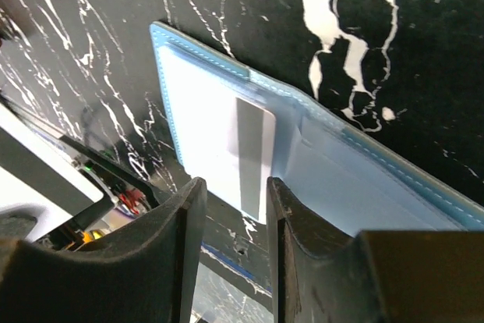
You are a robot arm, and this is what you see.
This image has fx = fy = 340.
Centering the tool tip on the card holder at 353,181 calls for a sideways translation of 1.8 in to the right.
